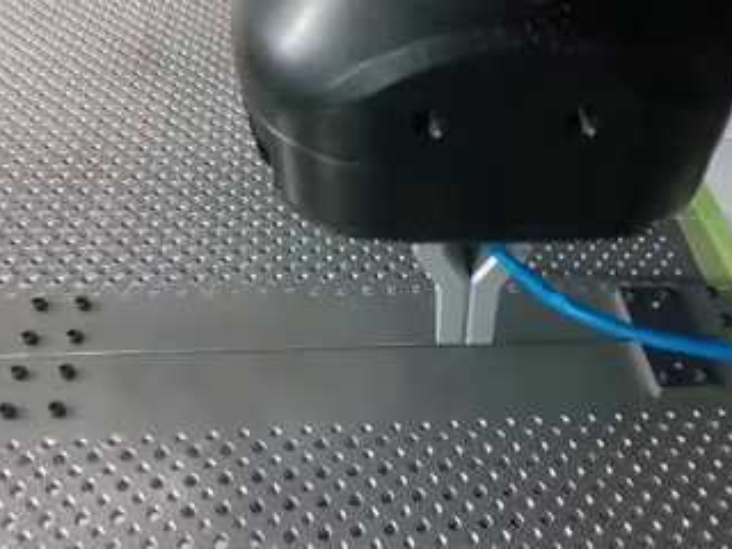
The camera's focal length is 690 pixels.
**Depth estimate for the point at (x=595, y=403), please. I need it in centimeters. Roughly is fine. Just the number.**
49

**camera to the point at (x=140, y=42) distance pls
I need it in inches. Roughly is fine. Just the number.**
30

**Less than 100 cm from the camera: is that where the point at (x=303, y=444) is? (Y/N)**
Y.

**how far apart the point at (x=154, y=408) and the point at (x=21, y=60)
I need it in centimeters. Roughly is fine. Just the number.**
45

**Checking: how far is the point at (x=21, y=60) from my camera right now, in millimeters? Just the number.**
731

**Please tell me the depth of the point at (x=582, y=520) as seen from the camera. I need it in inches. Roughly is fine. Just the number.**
17

